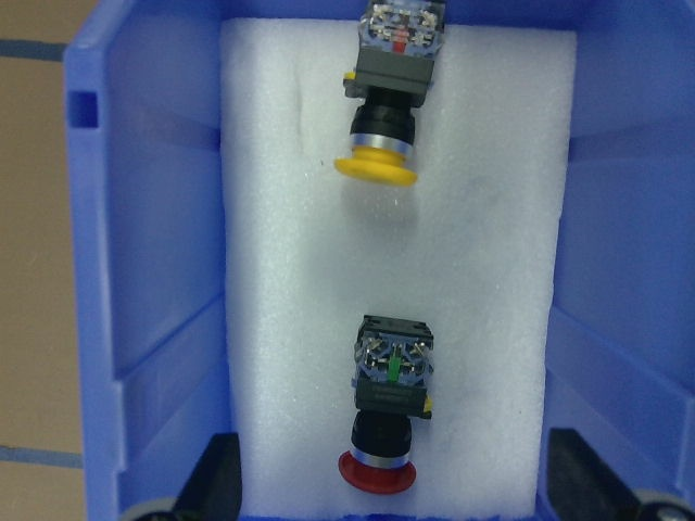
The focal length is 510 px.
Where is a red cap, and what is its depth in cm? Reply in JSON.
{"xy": [373, 480], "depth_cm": 26.1}
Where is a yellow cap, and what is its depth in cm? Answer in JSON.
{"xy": [377, 165], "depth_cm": 23.0}
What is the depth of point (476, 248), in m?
0.262
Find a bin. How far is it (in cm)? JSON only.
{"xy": [143, 59], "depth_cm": 18.4}
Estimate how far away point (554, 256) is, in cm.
26.5
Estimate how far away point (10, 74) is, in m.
0.289
